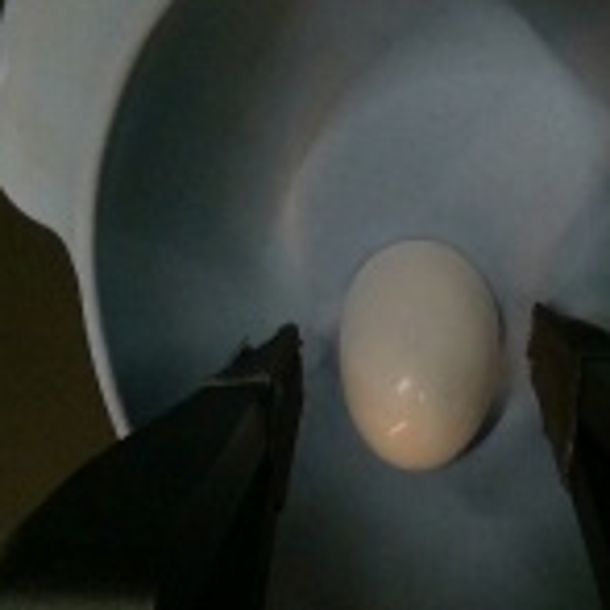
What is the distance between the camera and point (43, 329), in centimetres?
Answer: 18.9cm
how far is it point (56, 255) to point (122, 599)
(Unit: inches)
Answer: 4.7in
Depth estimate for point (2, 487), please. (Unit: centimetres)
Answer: 21.4cm
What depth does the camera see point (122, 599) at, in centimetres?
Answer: 7.4cm
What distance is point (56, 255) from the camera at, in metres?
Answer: 0.180m
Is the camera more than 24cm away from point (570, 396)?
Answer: nope
